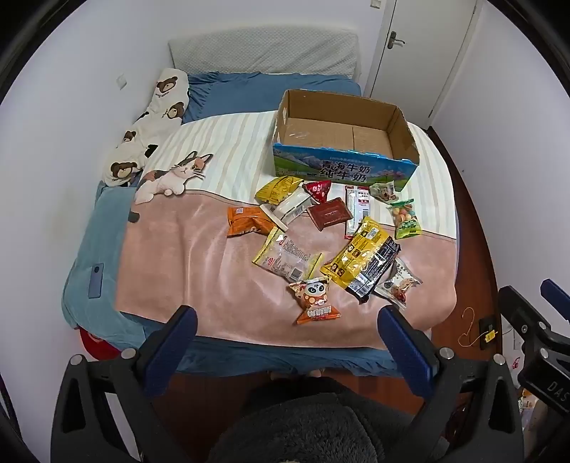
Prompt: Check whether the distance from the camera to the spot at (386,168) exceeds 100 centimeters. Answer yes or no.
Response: No

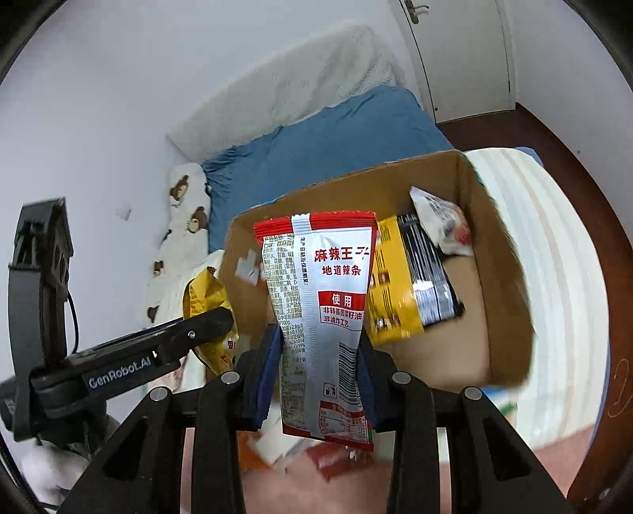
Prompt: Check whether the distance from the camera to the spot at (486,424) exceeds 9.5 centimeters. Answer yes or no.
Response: No

